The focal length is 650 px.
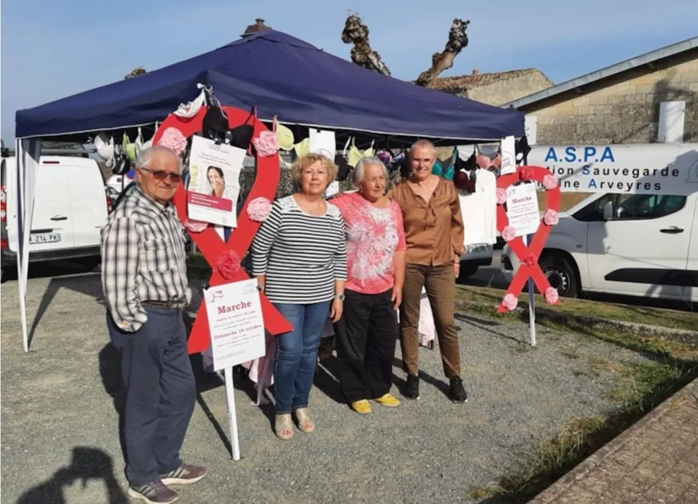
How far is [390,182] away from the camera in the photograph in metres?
8.05

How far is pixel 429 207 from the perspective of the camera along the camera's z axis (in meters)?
4.35

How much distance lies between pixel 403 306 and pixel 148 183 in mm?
2104

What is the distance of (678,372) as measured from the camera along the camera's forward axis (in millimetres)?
5000

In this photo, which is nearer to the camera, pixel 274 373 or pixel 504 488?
pixel 504 488

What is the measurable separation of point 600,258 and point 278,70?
5.22 meters

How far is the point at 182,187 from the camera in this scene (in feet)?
11.3

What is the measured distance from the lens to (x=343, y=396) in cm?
453

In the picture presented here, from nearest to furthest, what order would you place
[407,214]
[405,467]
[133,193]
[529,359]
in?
[133,193]
[405,467]
[407,214]
[529,359]

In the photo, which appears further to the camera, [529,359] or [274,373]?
[529,359]

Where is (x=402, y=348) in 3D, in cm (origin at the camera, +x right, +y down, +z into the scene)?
(38, 69, 460)

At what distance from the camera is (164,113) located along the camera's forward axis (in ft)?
13.2

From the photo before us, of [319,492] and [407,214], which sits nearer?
[319,492]

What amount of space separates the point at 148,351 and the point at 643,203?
671cm

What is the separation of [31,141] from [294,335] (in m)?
3.32

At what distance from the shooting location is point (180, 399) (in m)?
3.27

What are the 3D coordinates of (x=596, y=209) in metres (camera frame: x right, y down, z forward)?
(3.14, -0.54, 8.20)

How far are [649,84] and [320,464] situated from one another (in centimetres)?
1429

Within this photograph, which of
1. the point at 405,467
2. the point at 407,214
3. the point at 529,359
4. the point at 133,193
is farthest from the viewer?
the point at 529,359

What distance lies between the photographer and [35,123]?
17.3 ft

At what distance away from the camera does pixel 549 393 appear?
4703 millimetres

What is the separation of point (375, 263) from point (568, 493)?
171 centimetres

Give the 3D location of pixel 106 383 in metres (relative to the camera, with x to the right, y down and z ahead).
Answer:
(-1.86, 1.01, 4.95)
